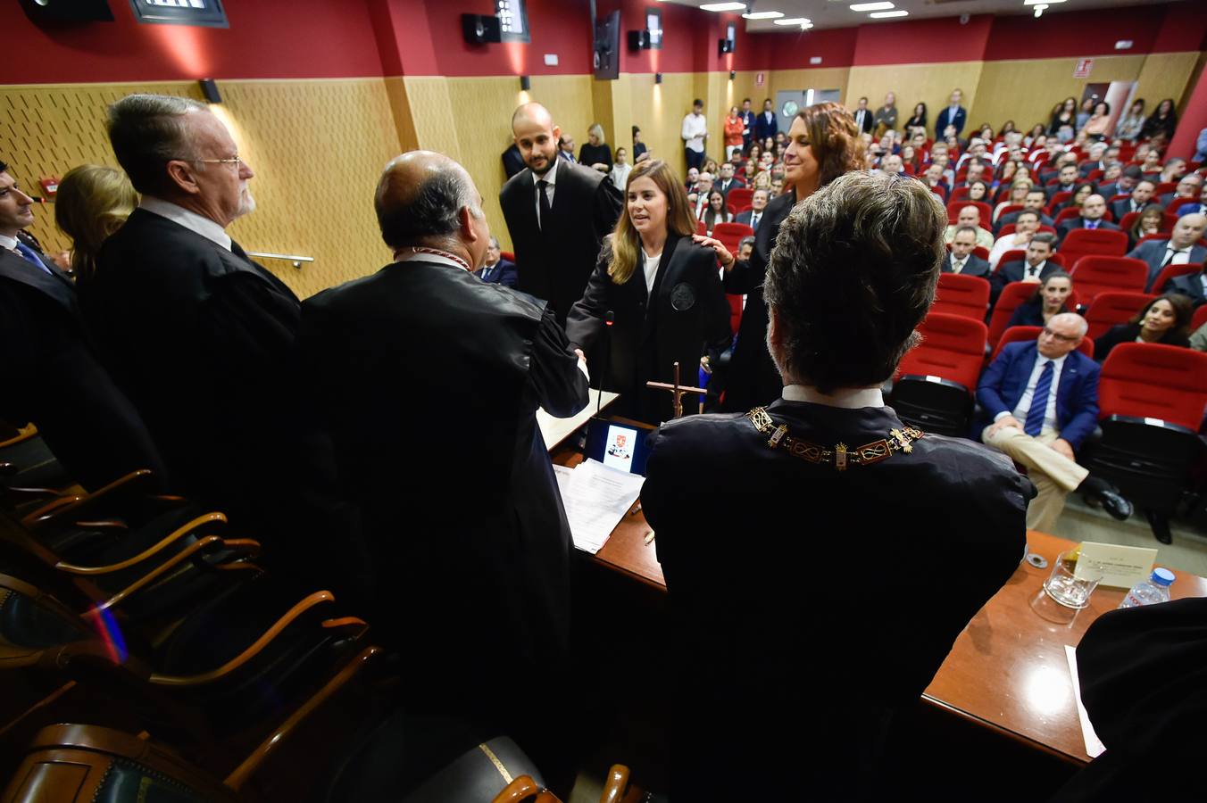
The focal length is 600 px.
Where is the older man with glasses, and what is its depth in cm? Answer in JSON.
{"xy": [206, 329], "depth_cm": 135.9}
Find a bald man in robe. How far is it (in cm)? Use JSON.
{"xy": [448, 445], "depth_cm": 112.3}
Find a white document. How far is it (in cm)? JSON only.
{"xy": [1080, 709], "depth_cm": 98.9}
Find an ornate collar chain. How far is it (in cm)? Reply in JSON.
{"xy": [839, 449], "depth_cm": 70.7}
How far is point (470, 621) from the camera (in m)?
1.31
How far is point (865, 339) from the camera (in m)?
0.69
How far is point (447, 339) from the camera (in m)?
1.05
